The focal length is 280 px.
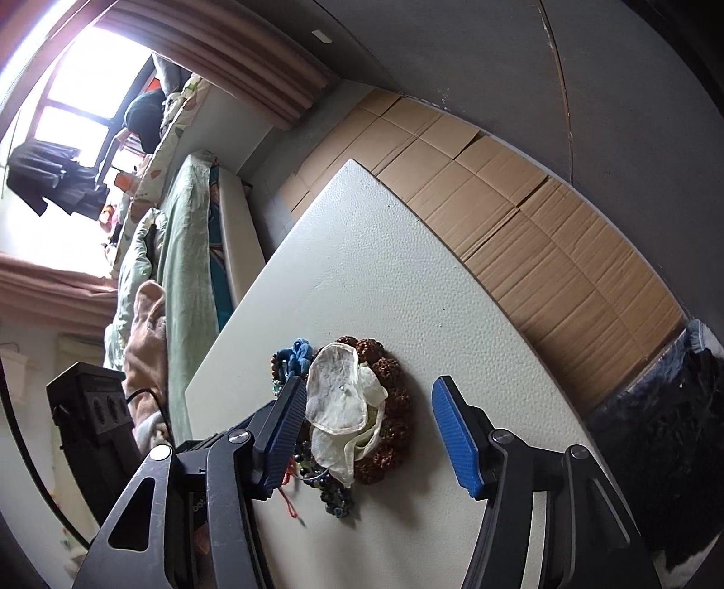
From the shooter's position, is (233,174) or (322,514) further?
(233,174)

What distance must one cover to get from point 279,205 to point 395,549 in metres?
1.31

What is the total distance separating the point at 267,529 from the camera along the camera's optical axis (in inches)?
8.53

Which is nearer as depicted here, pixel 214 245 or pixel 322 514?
pixel 322 514

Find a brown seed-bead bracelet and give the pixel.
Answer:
(394,403)

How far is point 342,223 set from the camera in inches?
8.82

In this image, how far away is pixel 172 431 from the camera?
0.42 metres

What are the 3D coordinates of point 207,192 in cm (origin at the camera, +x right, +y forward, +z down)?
(-66.9, 96.4, -50.6)

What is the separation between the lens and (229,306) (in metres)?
0.67

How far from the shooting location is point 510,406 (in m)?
0.12

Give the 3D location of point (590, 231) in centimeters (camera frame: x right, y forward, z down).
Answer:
(48.2, 43.7, -17.4)

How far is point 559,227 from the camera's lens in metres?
0.48

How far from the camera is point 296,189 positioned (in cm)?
113.7

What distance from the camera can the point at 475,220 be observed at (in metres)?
0.61

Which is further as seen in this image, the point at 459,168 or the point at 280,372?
the point at 459,168

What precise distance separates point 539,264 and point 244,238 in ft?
3.11

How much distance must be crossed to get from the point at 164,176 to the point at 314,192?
1.05 metres

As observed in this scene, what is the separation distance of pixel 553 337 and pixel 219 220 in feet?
3.65
